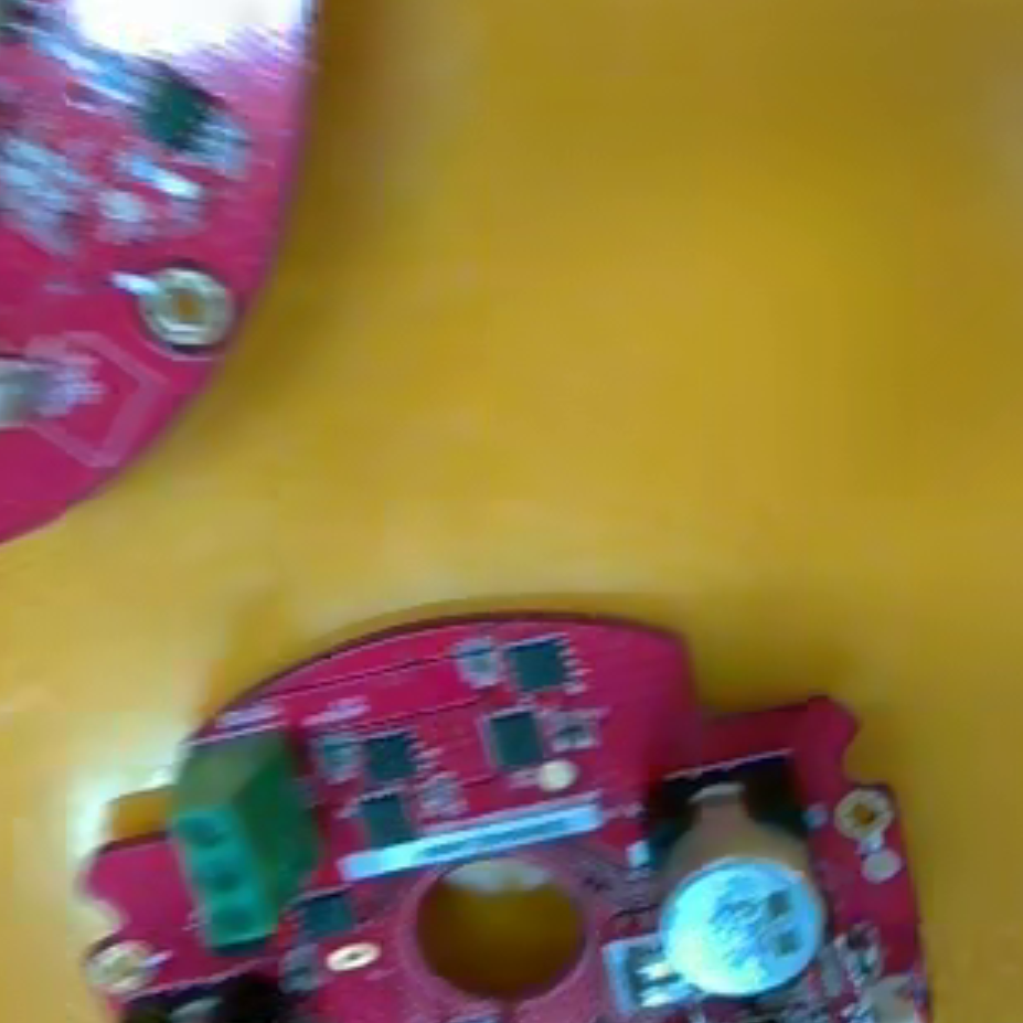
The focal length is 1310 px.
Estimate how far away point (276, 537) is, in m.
0.130
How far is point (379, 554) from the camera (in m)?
0.131
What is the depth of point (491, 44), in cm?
11.1
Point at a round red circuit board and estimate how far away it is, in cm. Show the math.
Pixel: (521, 928)
Opposite edges: (114, 1003), (913, 909)
Span in pixels = √((913 − 114)² + (1003 − 909)²) = 805 px
Physical span ≈ 9.2 cm
Depth = focal length × physical span / span in pixels = 1310 × 9.2 / 805 = 15.0 cm
